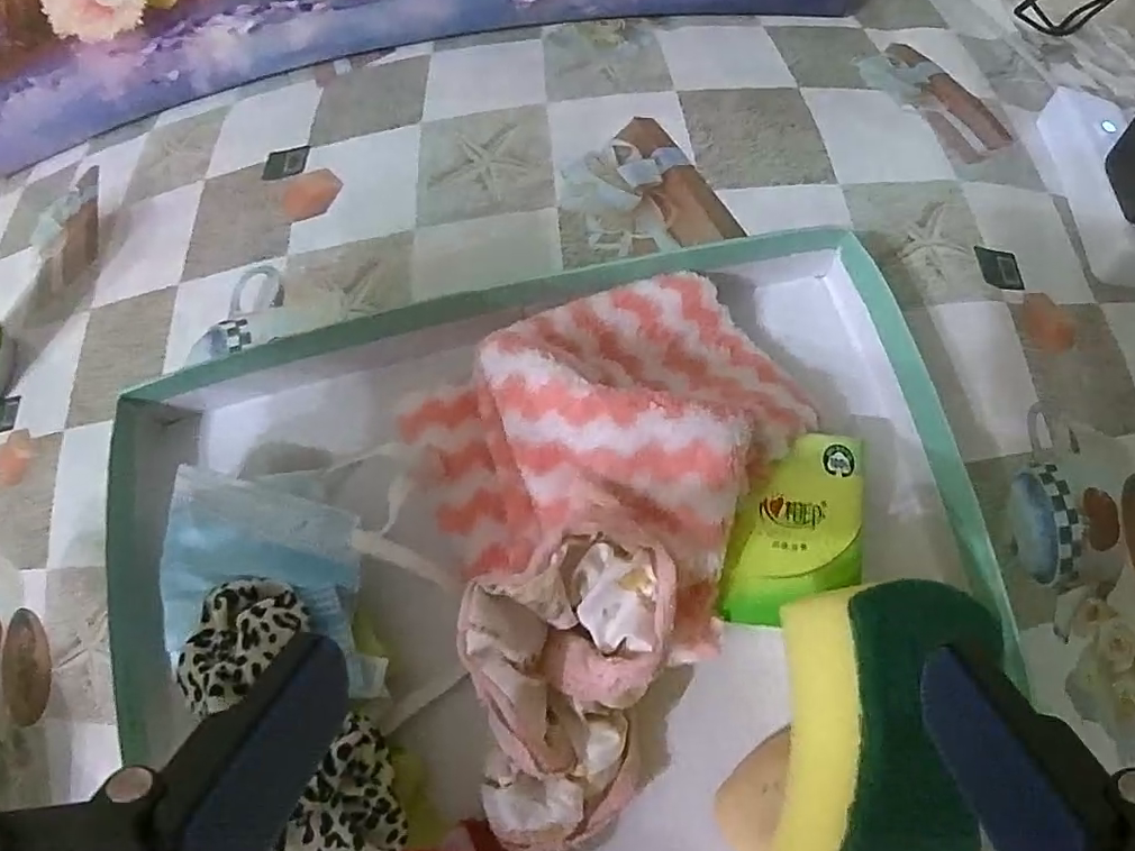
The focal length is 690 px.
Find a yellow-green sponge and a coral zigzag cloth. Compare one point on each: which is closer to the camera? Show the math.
Yellow-green sponge: at (874, 842), depth ≈ 14.3 cm
Coral zigzag cloth: at (625, 406), depth ≈ 18.5 cm
Depths: 14.3 < 18.5
Closer to the camera: yellow-green sponge
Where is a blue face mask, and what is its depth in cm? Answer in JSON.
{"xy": [232, 528], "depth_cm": 20.3}
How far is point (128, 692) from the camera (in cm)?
18.4
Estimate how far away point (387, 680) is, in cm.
20.5
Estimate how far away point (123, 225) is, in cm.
29.0
